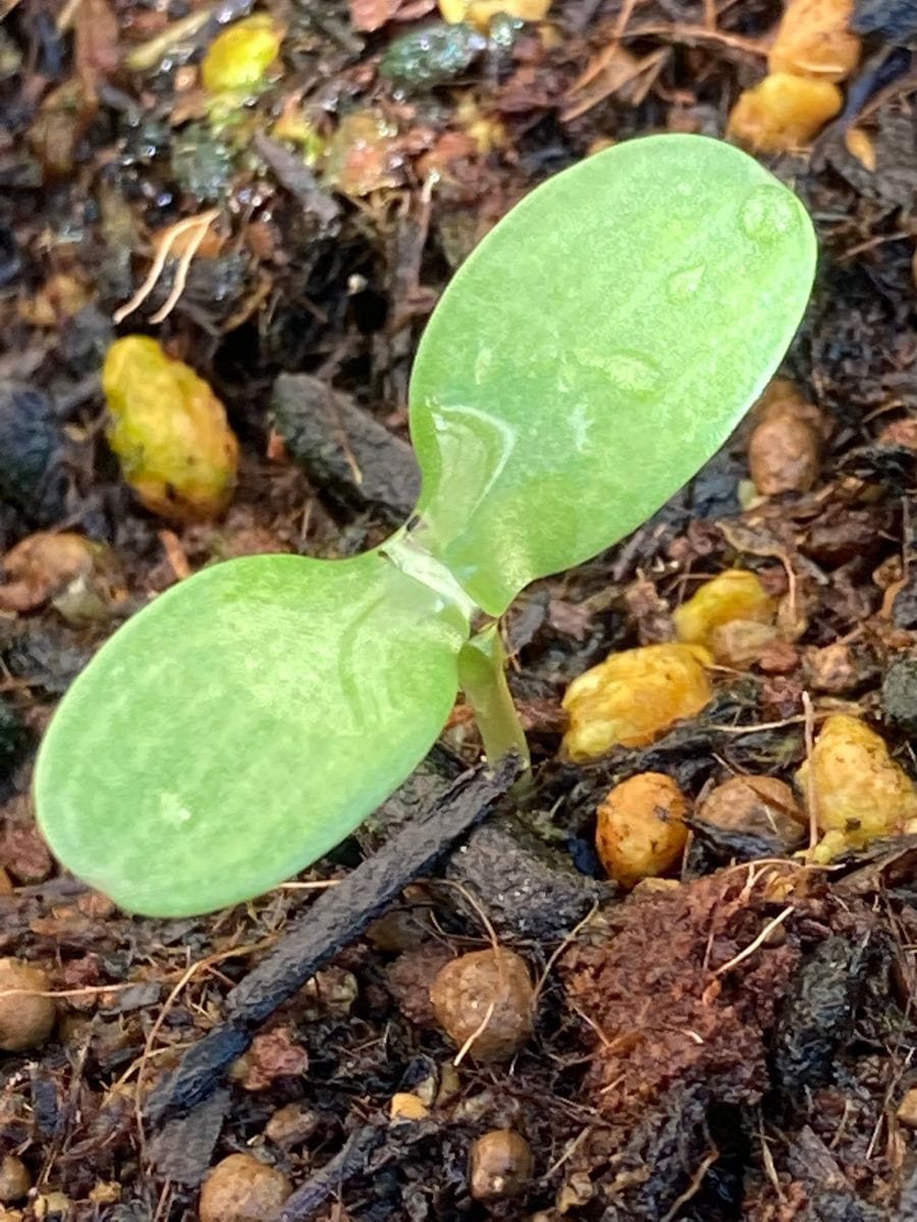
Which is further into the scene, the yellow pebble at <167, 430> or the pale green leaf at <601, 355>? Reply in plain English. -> Between the yellow pebble at <167, 430> and the pale green leaf at <601, 355>, the greater distance from the camera belongs to the yellow pebble.
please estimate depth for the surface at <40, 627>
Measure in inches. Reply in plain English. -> Looking through the camera, the surface at <40, 627> is about 3.9 inches away.
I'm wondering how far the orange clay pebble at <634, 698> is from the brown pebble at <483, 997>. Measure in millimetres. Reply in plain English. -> A straight line from the brown pebble at <483, 997> to the orange clay pebble at <634, 698> would be 16 millimetres long.
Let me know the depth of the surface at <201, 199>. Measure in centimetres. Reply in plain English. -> Seen from the camera, the surface at <201, 199> lies at a depth of 10.6 centimetres.
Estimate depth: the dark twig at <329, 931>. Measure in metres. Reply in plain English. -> The estimated depth of the dark twig at <329, 931> from the camera is 0.080 metres.
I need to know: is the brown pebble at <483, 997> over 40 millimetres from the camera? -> Yes.
